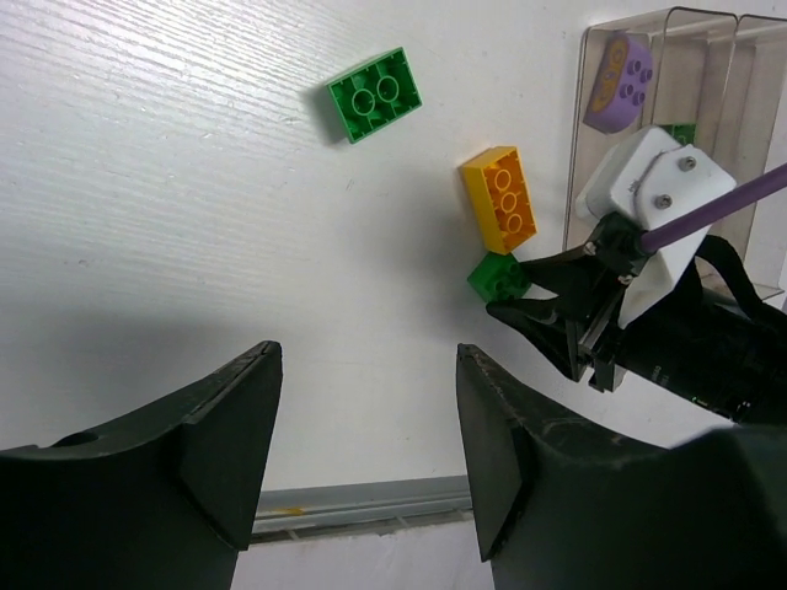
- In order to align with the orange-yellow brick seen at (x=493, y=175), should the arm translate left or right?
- right
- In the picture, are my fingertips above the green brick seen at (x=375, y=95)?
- no
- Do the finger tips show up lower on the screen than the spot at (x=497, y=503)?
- no
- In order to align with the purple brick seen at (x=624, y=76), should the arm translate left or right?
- right
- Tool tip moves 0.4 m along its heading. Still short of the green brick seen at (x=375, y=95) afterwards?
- no
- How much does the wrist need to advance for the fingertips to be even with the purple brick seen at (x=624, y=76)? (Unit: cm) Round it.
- approximately 25 cm
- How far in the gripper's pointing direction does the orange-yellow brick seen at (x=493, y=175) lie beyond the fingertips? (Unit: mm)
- approximately 174 mm
